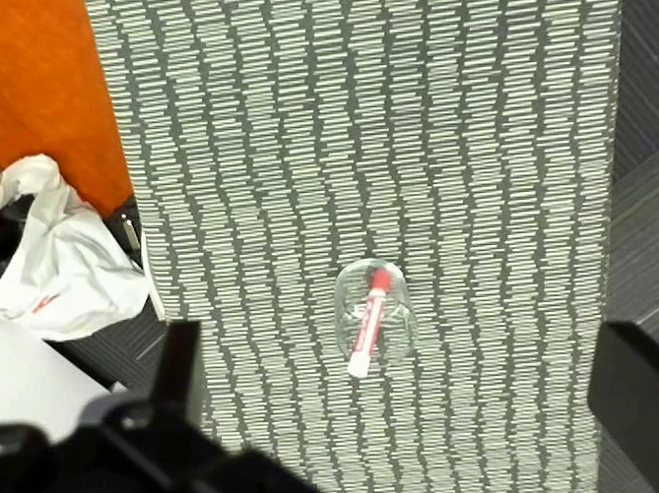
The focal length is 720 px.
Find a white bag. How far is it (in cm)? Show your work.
Position in the image: (71, 289)
Edge pixels: (40, 336), (71, 187)
Apparent size = √((71 − 40)² + (336 − 187)²) = 152 px
True size ≈ 28.2 cm
Distance from the camera = focal length × true size ÷ apparent size = 720 × 28.2 ÷ 152 = 133.6 cm
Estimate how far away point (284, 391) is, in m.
0.84
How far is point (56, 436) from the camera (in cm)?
128.7
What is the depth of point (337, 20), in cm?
65.8
